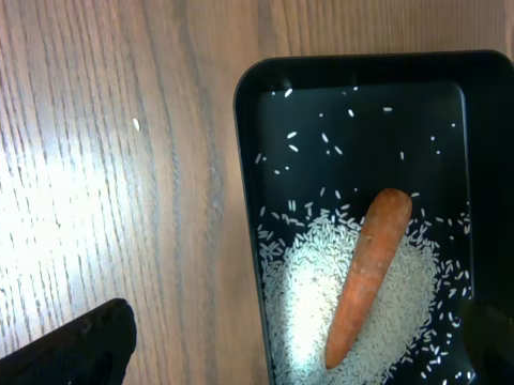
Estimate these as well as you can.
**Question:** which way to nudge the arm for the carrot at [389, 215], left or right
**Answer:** right

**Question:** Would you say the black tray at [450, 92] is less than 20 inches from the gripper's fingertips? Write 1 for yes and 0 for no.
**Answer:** 1

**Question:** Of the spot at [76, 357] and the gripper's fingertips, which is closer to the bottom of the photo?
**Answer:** the spot at [76, 357]

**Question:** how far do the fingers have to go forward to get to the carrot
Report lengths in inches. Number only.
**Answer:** 4.8

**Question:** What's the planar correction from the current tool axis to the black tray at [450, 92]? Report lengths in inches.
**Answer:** right by 4.6 and up by 1.0

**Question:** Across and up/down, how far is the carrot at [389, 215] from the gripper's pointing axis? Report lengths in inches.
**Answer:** right by 2.4 and down by 1.5

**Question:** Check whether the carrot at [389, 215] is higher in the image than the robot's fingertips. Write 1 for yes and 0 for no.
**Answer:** 1

